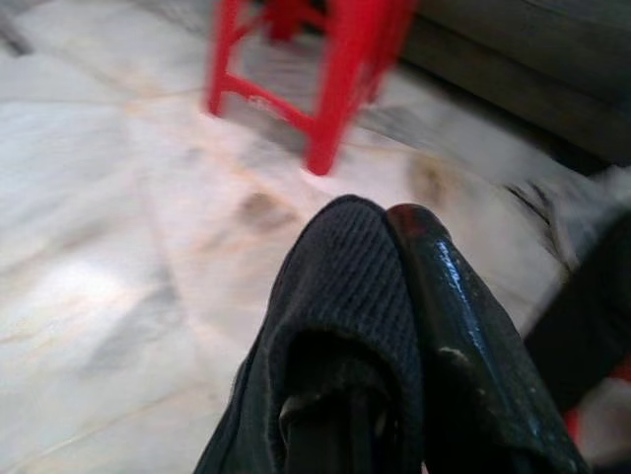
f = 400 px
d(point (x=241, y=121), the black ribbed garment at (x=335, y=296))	913 mm
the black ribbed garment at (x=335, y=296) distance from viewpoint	58 mm
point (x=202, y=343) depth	709 mm
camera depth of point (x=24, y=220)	748 mm
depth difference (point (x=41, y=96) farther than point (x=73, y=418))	236 mm
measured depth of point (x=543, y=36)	827 mm
